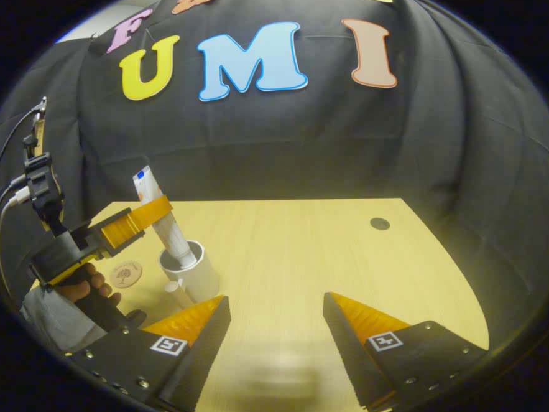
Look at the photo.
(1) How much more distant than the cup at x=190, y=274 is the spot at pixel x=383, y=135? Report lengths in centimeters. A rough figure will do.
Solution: 25 centimeters
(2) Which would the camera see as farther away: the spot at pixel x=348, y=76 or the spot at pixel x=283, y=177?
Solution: the spot at pixel x=283, y=177
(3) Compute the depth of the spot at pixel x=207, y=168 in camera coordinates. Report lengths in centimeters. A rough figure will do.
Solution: 66 centimeters
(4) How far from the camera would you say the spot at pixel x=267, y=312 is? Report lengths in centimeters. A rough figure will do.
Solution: 28 centimeters
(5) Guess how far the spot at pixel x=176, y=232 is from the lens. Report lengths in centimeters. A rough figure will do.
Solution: 24 centimeters
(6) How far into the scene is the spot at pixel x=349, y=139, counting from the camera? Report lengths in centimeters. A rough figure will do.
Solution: 54 centimeters
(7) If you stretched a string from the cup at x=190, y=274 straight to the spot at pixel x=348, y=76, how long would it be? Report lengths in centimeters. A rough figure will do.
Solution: 66 centimeters
